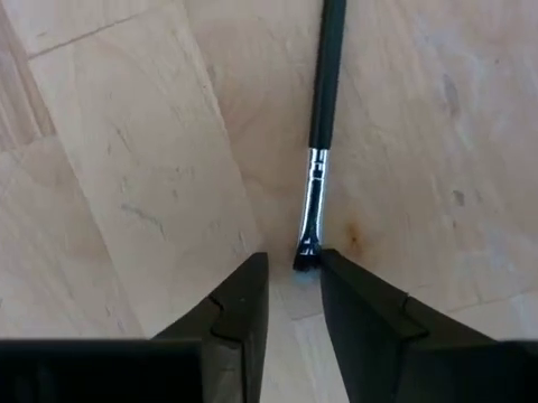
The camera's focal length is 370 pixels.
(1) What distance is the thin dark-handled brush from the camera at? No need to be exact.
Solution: 11 cm.
